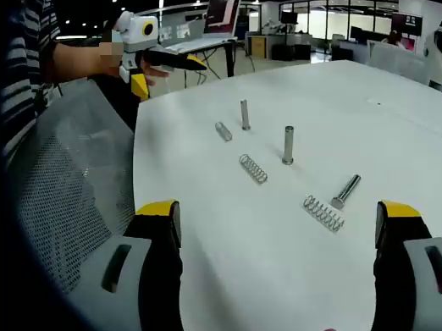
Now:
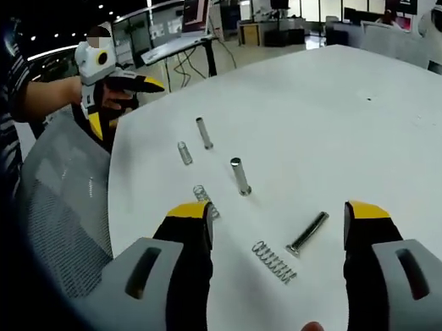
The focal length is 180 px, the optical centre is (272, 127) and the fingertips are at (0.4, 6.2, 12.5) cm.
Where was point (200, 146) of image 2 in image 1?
[237, 127]
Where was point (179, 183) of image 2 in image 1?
[221, 154]
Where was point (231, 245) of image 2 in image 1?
[283, 201]
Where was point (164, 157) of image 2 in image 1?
[201, 135]
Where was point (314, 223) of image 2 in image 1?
[351, 183]
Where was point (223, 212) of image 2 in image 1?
[270, 176]
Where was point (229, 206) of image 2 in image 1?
[276, 172]
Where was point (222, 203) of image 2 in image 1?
[268, 169]
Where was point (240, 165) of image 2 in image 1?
[292, 132]
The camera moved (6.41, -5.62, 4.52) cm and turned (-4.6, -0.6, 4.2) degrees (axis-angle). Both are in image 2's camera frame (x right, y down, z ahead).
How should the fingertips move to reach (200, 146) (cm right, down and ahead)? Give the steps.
Same point in image 1: (237, 127)
Lens distortion: too large to triangulate
Estimated depth ≈ 30.7 cm
Right of the camera ≈ -13.1 cm
Down from the camera ≈ 3.4 cm
Offset = (right, down, depth) - fingertips = (-13.1, 3.4, 30.7) - (0.4, 6.2, 12.5) = (-13.5, -2.8, 18.2) cm
Would the fingertips close on that exact spot? no
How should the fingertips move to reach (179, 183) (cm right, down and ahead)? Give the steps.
Same point in image 1: (221, 154)
Lens distortion: too large to triangulate
Estimated depth ≈ 23.6 cm
Right of the camera ≈ -14.1 cm
Down from the camera ≈ 8.4 cm
Offset = (right, down, depth) - fingertips = (-14.1, 8.4, 23.6) - (0.4, 6.2, 12.5) = (-14.5, 2.2, 11.1) cm
Would the fingertips close on that exact spot? no
